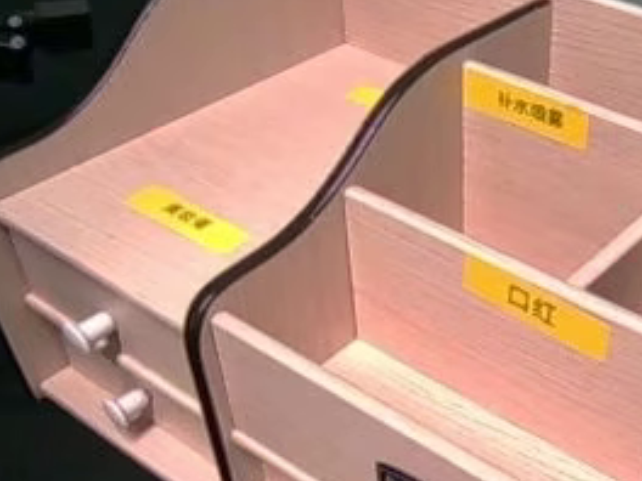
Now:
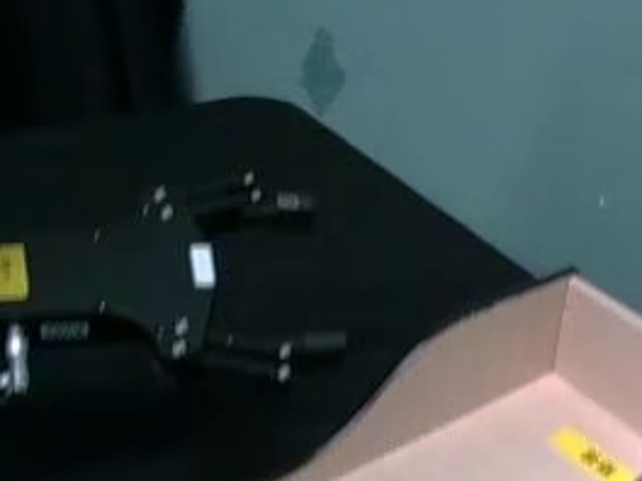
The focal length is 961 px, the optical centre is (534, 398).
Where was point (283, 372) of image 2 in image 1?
[16, 41]
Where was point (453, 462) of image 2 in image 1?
[237, 125]
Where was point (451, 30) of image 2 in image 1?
out of view
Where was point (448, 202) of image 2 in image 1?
out of view
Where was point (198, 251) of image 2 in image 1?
out of view
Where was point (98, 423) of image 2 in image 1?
out of view
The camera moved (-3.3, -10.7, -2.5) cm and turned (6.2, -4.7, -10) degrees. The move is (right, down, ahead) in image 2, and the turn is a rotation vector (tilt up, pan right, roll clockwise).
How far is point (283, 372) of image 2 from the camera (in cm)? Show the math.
In image 1: (16, 41)
Lens distortion: too large to triangulate
Estimated depth ≈ 39.4 cm
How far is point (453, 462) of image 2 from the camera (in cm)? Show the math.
In image 1: (237, 125)
Lens distortion: small
With the camera's turn undone = (237, 125) rotated by (-6.2, 4.7, 10) degrees = (368, 200)
Parallax in y = 200 - 462 = -262 px
Pixels from centre = 200 - 398 = -198 px
Depth = (focal length · move down - pixels from centre · move ahead) / parallax = (961 · (-10.7) - (-198) · (-2.5)) / (-262) = (-10282.7 - 495) / (-262) = -10777.7 / (-262) = 41.1 cm
